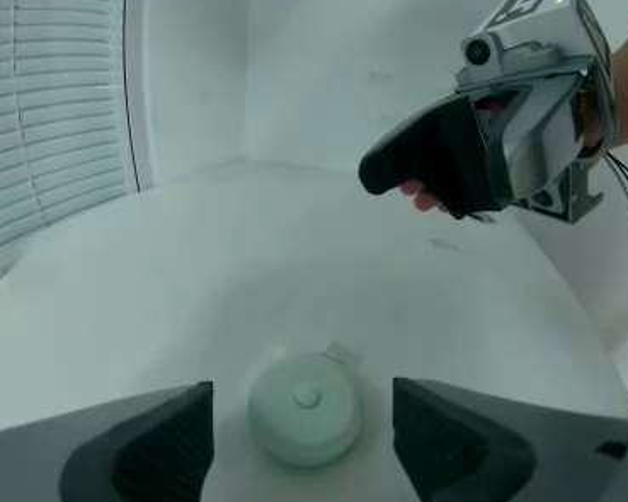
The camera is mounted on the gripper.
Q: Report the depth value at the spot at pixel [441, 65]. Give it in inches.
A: 15.3 inches
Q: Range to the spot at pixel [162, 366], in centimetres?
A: 12.9 centimetres
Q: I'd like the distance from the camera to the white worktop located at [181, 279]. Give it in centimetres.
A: 19.9 centimetres
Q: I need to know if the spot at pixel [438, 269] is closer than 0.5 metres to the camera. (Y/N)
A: Y
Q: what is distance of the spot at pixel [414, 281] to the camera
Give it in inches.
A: 8.9 inches
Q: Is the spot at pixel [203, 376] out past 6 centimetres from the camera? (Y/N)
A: Y
